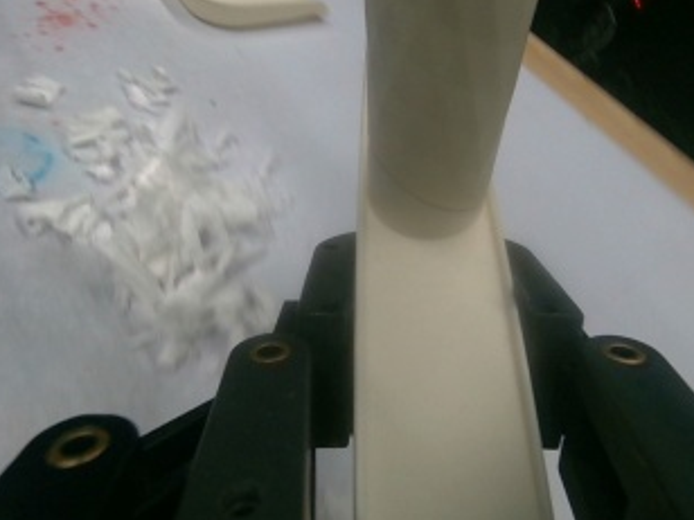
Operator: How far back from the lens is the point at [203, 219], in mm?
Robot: 249mm.
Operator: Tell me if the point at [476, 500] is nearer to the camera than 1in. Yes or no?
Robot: No.
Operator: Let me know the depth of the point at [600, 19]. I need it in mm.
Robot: 1617mm.
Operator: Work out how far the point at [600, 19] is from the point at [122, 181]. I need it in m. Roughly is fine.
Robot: 1.86m.
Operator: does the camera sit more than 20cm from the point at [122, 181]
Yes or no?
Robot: Yes.
